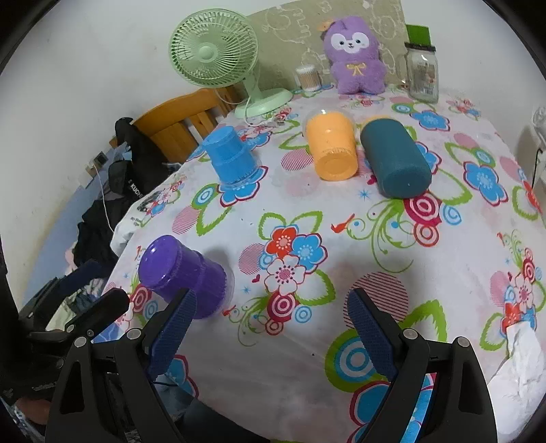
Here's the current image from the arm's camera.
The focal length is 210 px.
Let me know the depth of the point at (189,93). [inches]
=> approx. 24.6 inches
Let me know the depth of the point at (224,393). [inches]
=> approx. 5.9 inches
Let me know the depth of the point at (206,333). [inches]
=> approx. 7.6 inches
